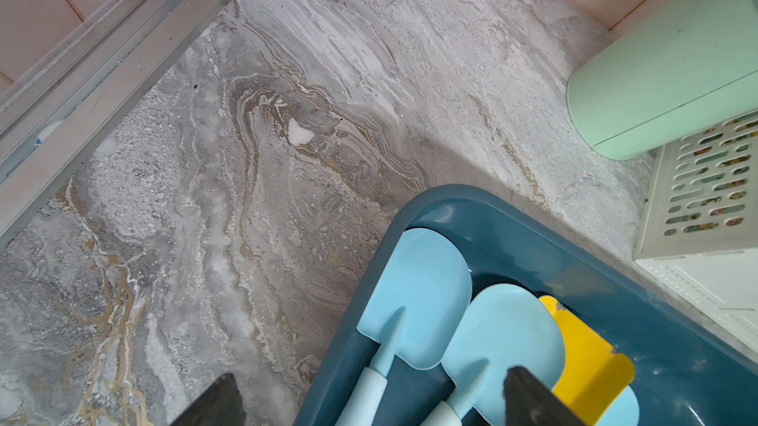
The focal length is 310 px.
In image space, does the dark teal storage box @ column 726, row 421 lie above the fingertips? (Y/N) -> N.
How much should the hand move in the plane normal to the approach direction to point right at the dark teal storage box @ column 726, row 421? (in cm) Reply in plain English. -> The sideways and vertical offset from the gripper's axis to the dark teal storage box @ column 726, row 421 is 27.1 cm right and 15.6 cm down.
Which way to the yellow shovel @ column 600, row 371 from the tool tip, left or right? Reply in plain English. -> Compared with the jaws, the yellow shovel @ column 600, row 371 is off to the right.
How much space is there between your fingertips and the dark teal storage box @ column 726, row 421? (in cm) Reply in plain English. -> Right now, the dark teal storage box @ column 726, row 421 is 32.2 cm from the gripper tips.
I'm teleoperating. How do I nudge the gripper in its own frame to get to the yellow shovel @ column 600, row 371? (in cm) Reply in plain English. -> Measured from the fingertips in the gripper's frame, the yellow shovel @ column 600, row 371 lies 16.2 cm right, 11.0 cm down and 8.5 cm forward.
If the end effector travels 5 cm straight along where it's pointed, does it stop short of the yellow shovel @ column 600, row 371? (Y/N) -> Y
